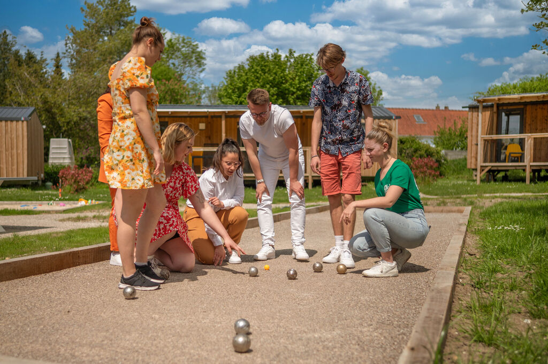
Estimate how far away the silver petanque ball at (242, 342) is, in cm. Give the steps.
Edge pixels: (241, 334), (241, 353)
True size ≈ 9.4 cm
Size in the image = 353 − 334 = 19 px
Focal length ≈ 500 px
Depth = focal length × true size / size in the image = 500 × 9.4 / 19 = 247.4 cm
